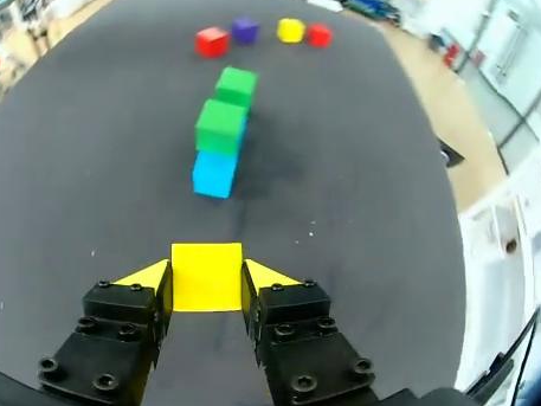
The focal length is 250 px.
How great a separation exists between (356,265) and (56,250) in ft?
0.85

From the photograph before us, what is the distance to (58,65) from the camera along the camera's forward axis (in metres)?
0.23

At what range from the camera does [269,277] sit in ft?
0.31

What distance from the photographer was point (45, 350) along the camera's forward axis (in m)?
0.11

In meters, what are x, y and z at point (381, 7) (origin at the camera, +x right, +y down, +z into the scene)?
(2.082, -3.027, 2.893)

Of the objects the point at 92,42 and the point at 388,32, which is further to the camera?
the point at 388,32

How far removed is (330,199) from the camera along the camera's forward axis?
0.23m

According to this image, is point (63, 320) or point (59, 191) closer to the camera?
point (63, 320)

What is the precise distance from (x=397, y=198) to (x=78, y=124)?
36.0cm

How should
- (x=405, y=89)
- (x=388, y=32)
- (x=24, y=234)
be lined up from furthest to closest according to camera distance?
(x=388, y=32) → (x=405, y=89) → (x=24, y=234)

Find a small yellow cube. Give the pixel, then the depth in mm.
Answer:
(206,276), 116 mm

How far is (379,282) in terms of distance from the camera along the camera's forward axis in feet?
0.69

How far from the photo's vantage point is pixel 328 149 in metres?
0.26

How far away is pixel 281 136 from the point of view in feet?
0.83

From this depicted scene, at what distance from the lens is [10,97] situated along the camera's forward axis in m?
0.18

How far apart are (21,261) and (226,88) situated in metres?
0.24

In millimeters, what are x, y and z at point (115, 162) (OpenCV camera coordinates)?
(-140, -35, 194)

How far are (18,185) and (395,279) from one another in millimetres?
384
